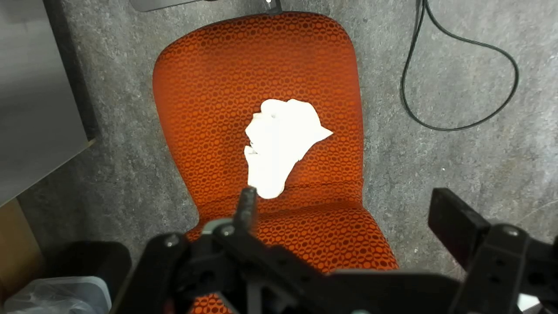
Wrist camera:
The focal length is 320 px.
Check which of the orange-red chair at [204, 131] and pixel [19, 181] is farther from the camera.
pixel [19, 181]
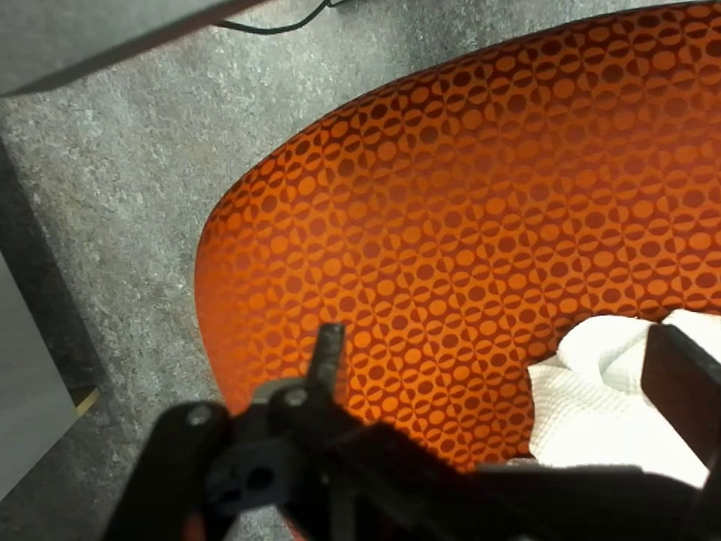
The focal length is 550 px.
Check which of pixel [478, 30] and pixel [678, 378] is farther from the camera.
pixel [478, 30]
